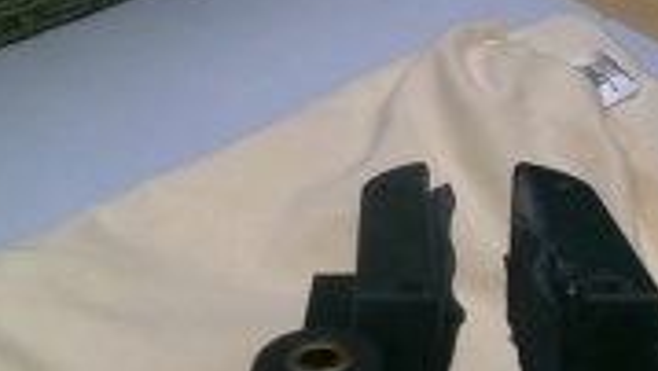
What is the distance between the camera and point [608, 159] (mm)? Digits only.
224
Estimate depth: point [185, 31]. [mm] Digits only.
345
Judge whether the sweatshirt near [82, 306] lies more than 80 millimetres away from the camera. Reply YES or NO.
YES
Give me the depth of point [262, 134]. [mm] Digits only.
263
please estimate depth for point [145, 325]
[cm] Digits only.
20.3
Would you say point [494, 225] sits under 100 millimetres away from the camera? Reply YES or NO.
NO
